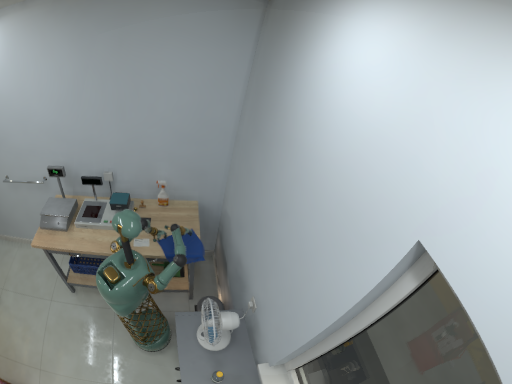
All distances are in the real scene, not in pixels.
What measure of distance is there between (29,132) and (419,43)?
8.229ft

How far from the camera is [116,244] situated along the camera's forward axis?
1219 millimetres

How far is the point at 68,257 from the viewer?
2.105 meters

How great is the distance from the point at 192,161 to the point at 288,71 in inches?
48.37

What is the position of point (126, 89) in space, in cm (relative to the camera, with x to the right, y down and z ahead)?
(-94.3, -74.7, 140.3)

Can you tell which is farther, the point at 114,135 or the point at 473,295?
the point at 114,135

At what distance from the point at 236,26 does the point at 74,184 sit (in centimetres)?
195.3

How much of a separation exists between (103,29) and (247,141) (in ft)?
4.372

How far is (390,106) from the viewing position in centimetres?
44.1

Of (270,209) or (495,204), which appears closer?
(495,204)

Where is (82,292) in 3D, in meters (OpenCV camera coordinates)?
(-1.879, 1.088, 1.867)

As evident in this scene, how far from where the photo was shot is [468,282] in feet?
0.822

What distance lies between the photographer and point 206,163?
1.974m

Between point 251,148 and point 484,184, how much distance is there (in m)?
1.289

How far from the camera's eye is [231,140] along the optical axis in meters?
1.891

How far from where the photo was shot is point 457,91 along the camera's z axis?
0.906ft

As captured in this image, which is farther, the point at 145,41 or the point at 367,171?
the point at 145,41

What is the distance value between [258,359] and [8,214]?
311.7cm

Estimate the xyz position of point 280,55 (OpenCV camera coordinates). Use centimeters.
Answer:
(12.4, -69.3, 104.0)

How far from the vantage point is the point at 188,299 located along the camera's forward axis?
2.238 meters

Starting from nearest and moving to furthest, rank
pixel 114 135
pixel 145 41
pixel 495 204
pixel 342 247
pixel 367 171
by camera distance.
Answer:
1. pixel 495 204
2. pixel 367 171
3. pixel 342 247
4. pixel 145 41
5. pixel 114 135

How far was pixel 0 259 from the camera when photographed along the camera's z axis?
1595 mm

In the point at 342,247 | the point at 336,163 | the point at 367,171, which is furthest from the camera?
the point at 336,163
